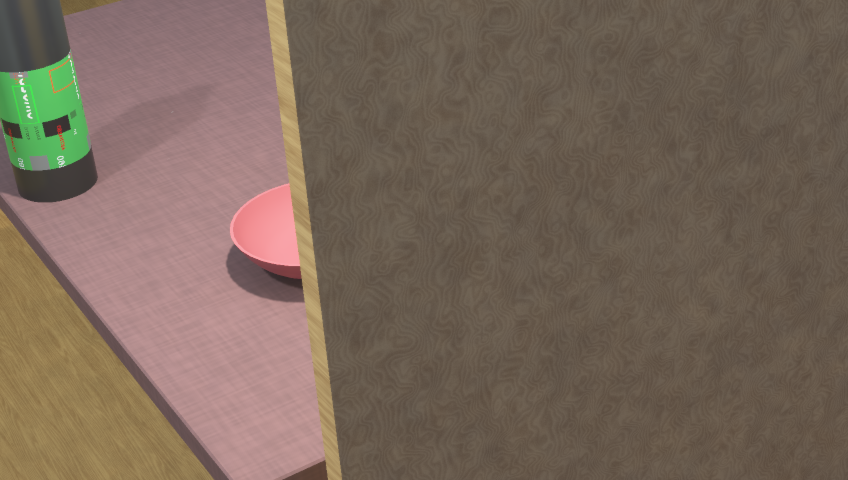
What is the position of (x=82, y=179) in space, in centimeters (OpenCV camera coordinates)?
(-37.4, -6.6, 147.0)

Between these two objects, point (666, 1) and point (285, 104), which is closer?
point (285, 104)

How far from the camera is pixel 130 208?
1.441m

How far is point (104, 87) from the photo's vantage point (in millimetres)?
1713

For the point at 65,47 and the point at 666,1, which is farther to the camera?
the point at 65,47

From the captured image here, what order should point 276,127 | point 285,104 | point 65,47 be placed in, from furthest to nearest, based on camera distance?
point 276,127, point 65,47, point 285,104

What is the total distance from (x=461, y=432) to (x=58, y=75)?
75.2 cm

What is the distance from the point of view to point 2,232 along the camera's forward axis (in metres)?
2.968

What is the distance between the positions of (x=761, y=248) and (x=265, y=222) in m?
0.579

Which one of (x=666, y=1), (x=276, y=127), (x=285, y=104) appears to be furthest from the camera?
(x=276, y=127)

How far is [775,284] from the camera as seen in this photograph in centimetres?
96.2

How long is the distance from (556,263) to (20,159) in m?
0.809

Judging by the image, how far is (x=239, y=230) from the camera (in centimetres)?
132.2

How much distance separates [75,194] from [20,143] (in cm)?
8.2

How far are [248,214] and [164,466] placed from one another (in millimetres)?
1036

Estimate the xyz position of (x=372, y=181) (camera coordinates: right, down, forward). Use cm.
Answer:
(-2.8, -3.1, 72.0)

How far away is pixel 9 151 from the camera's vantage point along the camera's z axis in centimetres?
145.1

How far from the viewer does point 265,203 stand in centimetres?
136.3

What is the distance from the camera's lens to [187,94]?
168.0 cm

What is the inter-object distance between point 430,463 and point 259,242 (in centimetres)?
54.2

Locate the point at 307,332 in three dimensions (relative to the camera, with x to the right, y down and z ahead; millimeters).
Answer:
(-106, 84, 1224)

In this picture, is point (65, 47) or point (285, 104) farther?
point (65, 47)

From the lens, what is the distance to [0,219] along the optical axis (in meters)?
3.018
